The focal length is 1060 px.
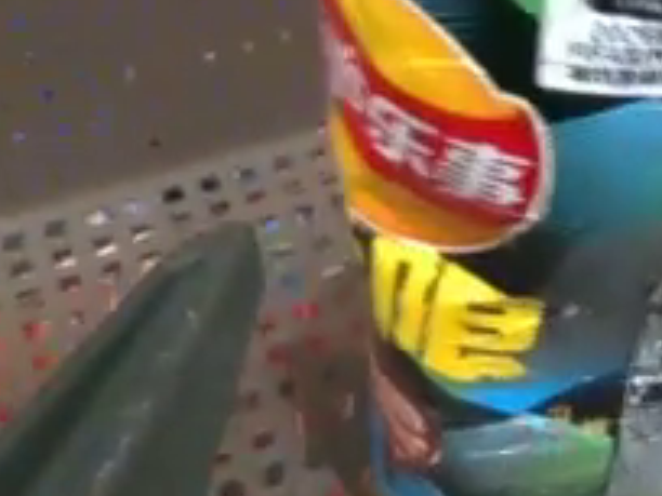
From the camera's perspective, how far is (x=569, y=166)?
107 millimetres

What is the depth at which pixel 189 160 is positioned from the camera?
31.4 centimetres

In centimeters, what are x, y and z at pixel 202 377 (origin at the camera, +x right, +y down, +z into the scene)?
(-1.1, 1.2, 10.6)

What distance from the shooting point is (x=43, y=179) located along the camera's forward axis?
1.018ft

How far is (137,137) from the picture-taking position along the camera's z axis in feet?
1.01

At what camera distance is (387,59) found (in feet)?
0.36

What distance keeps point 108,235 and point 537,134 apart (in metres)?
0.22

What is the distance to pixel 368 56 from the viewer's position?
11.1 cm

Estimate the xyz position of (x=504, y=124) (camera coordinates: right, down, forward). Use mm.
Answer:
(17, -12, 105)

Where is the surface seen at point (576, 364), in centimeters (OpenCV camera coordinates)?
(3.2, 1.5, 13.8)

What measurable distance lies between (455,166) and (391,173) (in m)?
0.01

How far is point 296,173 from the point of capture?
1.030ft

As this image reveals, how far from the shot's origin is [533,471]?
0.16 metres

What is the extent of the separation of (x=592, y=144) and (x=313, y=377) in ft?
0.60

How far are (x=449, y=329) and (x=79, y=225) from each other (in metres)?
0.19

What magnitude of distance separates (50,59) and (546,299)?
0.644ft

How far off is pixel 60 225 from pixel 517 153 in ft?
0.74

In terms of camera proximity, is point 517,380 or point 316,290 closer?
point 517,380

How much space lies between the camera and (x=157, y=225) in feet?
1.01
